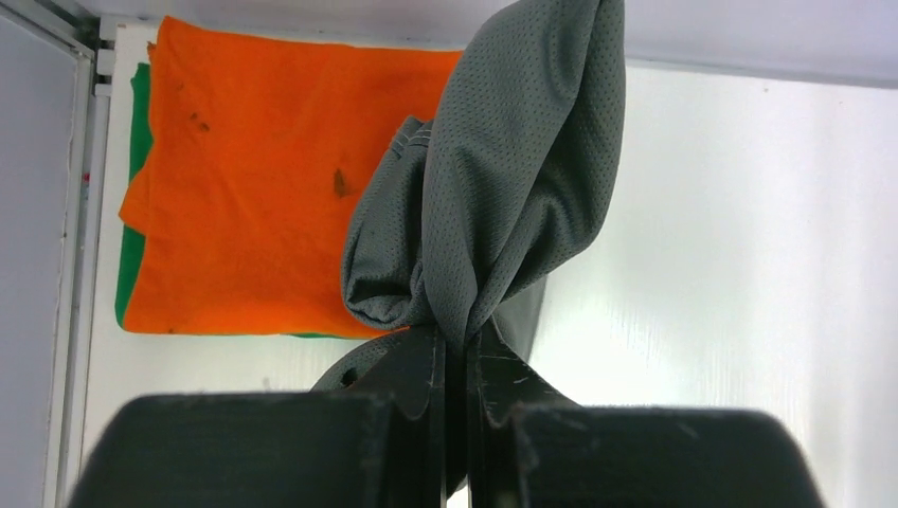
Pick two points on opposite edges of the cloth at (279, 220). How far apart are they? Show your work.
True size ~ 21.1 cm
Edges: (266, 332), (300, 43)
Size in pixels = sqrt((300 - 266)**2 + (332 - 43)**2) = 291 px
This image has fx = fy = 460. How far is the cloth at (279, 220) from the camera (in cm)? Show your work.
Depth = focal length * true size / size in pixels = 460 * 21.1 / 291 = 33.4 cm
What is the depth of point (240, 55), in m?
0.330
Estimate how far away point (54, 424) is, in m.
0.374
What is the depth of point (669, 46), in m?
0.366
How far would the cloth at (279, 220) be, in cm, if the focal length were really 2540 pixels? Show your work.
Depth = focal length * true size / size in pixels = 2540 * 21.1 / 291 = 184.2 cm
